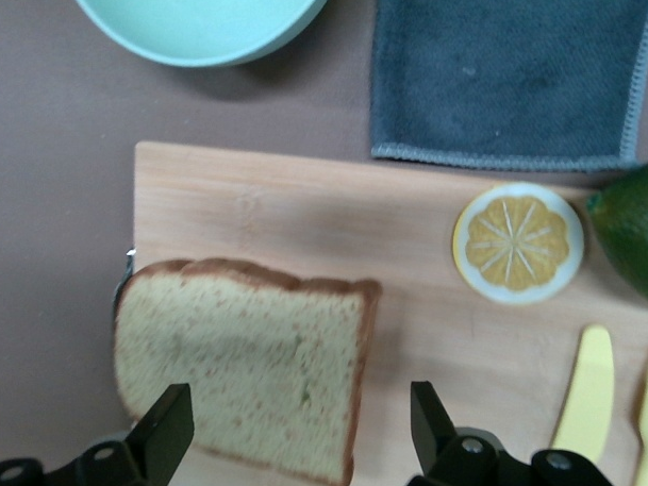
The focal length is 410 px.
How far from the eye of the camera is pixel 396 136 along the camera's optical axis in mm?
199

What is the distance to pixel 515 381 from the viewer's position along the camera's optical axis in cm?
20.7

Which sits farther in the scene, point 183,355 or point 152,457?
point 183,355

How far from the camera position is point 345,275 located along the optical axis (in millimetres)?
217

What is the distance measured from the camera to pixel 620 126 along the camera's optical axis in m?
0.186

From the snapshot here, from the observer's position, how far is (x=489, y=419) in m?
0.213

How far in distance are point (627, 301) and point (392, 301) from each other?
110 millimetres

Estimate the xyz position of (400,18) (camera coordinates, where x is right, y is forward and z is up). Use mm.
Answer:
(36, 192, 106)

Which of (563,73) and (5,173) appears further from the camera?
(5,173)

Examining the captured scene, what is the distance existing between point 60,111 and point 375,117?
190mm

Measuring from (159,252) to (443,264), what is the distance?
158 mm

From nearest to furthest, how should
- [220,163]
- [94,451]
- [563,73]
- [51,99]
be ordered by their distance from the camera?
[94,451]
[563,73]
[220,163]
[51,99]

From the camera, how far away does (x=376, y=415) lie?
22.8 cm

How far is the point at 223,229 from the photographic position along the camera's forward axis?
22.7 centimetres

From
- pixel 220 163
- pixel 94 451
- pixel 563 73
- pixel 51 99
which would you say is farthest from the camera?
pixel 51 99

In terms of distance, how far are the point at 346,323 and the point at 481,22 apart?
156mm

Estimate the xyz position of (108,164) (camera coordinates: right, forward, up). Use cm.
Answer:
(-12.9, 24.7, 4.7)

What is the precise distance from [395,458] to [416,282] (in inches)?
4.09

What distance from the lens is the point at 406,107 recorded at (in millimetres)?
200

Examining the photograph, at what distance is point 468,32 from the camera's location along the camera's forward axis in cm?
19.1

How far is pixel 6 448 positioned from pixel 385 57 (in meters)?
0.367

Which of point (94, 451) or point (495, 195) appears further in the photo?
point (495, 195)

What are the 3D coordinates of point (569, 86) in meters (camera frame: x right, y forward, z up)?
(0.113, 0.186, 0.072)
